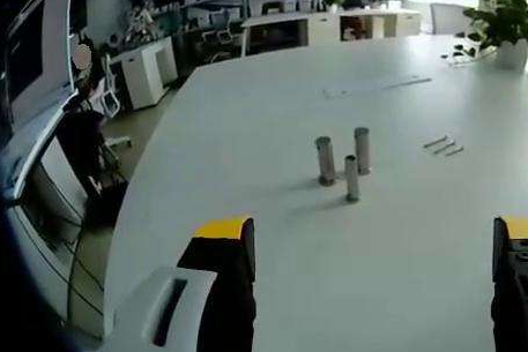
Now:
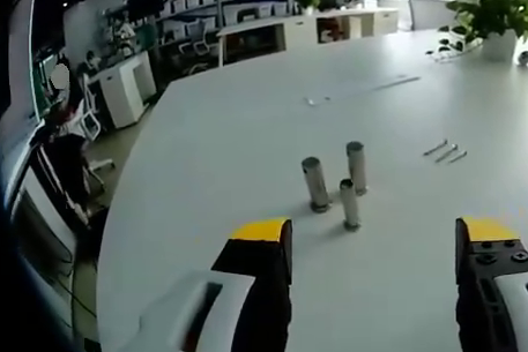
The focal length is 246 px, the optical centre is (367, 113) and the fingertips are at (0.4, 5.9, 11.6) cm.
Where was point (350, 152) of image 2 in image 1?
[357, 136]
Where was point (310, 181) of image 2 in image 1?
[321, 158]
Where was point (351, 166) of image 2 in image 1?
[358, 149]
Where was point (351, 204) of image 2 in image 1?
[353, 180]
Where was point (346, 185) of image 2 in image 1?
[349, 160]
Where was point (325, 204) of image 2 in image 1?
[332, 179]
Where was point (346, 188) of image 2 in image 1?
[349, 164]
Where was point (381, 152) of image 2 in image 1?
[388, 143]
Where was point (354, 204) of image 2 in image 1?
[355, 181]
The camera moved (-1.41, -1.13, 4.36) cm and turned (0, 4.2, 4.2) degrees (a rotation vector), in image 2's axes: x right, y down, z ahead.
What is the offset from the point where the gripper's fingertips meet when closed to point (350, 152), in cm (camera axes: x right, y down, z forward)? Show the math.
In image 1: (357, 136)
Lens distortion: small
Corrected for the turn = (357, 136) rotated by (0, -4.2, -4.2) degrees = (341, 137)
Shift in y = 137 - 152 = -15 px
Pixels from centre = 137 - 113 = 24 px
Depth = (focal length × move down - pixels from centre × move ahead) / shift = (246 × (-1.13) - 24 × 4.36) / (-15) = (-277.98 - 104.64) / (-15) = -382.62 / (-15) = 25.5 cm
Right of the camera ≈ -1.8 cm
Down from the camera ≈ 4.2 cm
Offset = (right, down, depth) - fingertips = (-1.8, 4.2, 25.5) - (0.4, 5.9, 11.6) = (-2.2, -1.7, 13.9) cm
If I closed now, would that point be between the fingertips? no
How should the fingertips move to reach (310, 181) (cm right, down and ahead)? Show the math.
In image 1: (321, 158)
Lens distortion: too large to triangulate
Depth by eye ≈ 24.2 cm
Right of the camera ≈ -5.9 cm
Down from the camera ≈ 7.1 cm
Offset = (right, down, depth) - fingertips = (-5.9, 7.1, 24.2) - (0.4, 5.9, 11.6) = (-6.3, 1.2, 12.6) cm
If I closed now, would that point be between the fingertips? no
